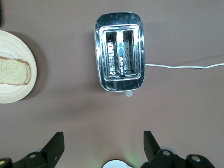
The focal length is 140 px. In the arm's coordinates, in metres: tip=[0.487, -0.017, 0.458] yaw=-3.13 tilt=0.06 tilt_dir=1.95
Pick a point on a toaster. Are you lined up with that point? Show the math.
Toaster: at (120, 50)
Where the gripper would land: (106, 88)
Error right in the image ≈ 0.043 m
Error up in the image ≈ 0.118 m
Image right, in the arm's axes = (cos(yaw), sin(yaw)) = (cos(-3.13), sin(-3.13)) = (-1.000, -0.012)
Image up, in the arm's axes = (-sin(yaw), cos(yaw)) = (0.012, -1.000)
Move = error right × image right + error up × image up = 0.043 × (-1.000, -0.012) + 0.118 × (0.012, -1.000) = (-0.042, -0.119) m
Goal = tip + move = (0.487, -0.017) + (-0.042, -0.119) = (0.445, -0.136) m
Length of the move = √((-0.042)² + (-0.119)²) = 0.126 m
Lined up (within 0.02 m)? 0.126 ≥ 0.02, so no
